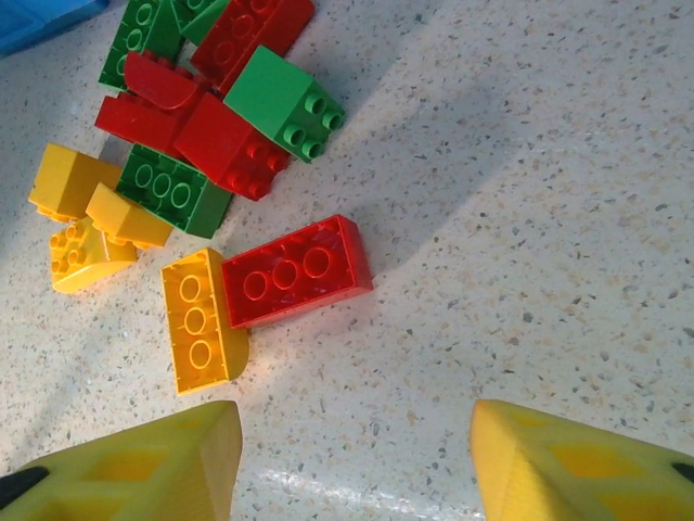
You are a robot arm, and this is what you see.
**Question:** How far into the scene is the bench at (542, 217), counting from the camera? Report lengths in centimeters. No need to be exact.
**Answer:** 16 cm.

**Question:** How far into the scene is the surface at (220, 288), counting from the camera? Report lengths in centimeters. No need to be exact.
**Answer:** 20 cm.

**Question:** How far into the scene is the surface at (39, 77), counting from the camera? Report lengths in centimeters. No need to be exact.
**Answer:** 33 cm.

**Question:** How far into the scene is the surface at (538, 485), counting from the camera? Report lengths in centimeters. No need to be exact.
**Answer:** 6 cm.

